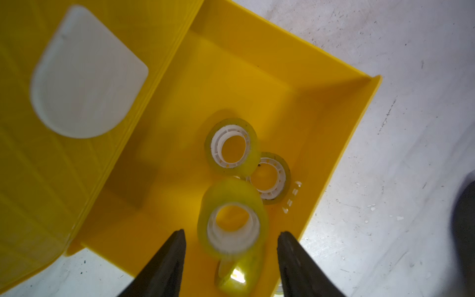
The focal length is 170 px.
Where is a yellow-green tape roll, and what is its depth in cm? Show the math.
Position in the image: (231, 127)
Edges: (204, 147), (259, 147)
Span in the image = 259 - 204 = 55 px
Real span ~ 4.7 cm
Depth = focal length * real span / span in the image = 170 * 4.7 / 55 = 14.5 cm
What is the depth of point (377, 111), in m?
0.24
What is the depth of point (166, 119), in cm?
16.8
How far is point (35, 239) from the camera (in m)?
0.08
